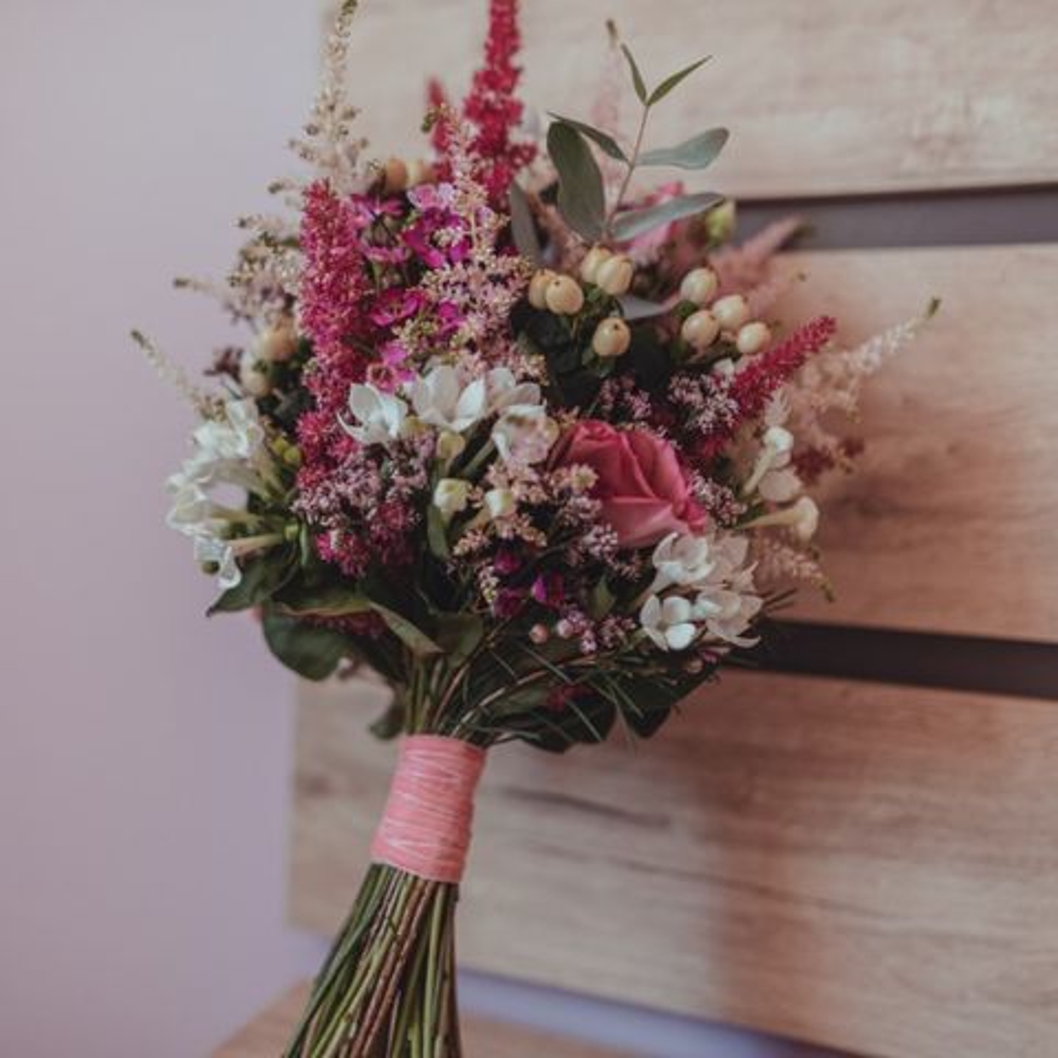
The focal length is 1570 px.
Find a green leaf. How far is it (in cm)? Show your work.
Position in the image: (578, 181)
Endpoints: (560, 122), (594, 241)
Span in pixels = √((594 − 560)² + (241 − 122)²) = 124 px
Actual span ≈ 5.2 cm
Distance from the camera = focal length × actual span / span in pixels = 1570 × 5.2 / 124 = 65.8 cm
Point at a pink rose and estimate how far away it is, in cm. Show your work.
Position in the image: (633, 481)
Endpoints: (574, 426), (697, 532)
Span in pixels = √((697 − 574)² + (532 − 426)²) = 162 px
Actual span ≈ 6.3 cm
Distance from the camera = focal length × actual span / span in pixels = 1570 × 6.3 / 162 = 61.1 cm
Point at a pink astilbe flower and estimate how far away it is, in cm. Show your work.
Position in the image: (331, 311)
Endpoints: (327, 459), (331, 188)
Span in pixels = √((331 − 327)² + (459 − 188)²) = 271 px
Actual span ≈ 10.8 cm
Distance from the camera = focal length × actual span / span in pixels = 1570 × 10.8 / 271 = 62.6 cm
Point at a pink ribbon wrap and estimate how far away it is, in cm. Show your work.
Position in the image: (430, 807)
Endpoints: (415, 873), (446, 739)
Span in pixels = √((446 − 415)² + (873 − 739)²) = 138 px
Actual span ≈ 6.0 cm
Distance from the camera = focal length × actual span / span in pixels = 1570 × 6.0 / 138 = 68.3 cm
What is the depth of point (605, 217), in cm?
67.2
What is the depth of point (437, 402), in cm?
60.9
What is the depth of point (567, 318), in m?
0.645
